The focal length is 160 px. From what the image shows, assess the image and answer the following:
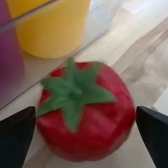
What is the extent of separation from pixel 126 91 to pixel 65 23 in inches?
2.80

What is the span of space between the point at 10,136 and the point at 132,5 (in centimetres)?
23.4

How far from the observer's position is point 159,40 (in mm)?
206

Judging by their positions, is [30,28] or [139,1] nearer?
[30,28]

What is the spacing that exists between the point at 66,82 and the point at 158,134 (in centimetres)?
5.7

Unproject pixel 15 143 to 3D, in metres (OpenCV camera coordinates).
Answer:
(-0.033, 0.029, 0.075)

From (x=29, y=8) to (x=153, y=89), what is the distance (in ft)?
0.45

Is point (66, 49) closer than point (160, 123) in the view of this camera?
No

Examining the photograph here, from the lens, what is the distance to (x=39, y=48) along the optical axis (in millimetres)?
145

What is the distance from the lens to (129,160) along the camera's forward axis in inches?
5.23

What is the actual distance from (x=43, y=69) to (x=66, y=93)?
7.7 cm

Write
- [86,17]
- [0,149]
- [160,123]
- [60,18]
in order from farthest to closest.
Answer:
[86,17] > [60,18] > [160,123] > [0,149]

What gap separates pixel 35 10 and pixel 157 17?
186mm

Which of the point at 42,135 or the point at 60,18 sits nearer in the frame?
the point at 42,135

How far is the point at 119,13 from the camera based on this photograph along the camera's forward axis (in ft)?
0.72

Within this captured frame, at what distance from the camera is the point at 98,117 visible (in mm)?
82

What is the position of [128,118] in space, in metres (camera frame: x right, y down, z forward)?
(0.024, 0.019, 0.091)

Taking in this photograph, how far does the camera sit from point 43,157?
4.79 inches

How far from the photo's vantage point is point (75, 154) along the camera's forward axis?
83mm

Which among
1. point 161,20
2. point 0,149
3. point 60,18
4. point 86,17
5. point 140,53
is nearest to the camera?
point 0,149

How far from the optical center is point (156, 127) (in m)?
0.09

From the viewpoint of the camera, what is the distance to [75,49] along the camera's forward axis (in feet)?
0.57

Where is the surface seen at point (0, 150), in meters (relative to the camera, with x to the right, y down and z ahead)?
(-0.033, 0.026, 0.061)
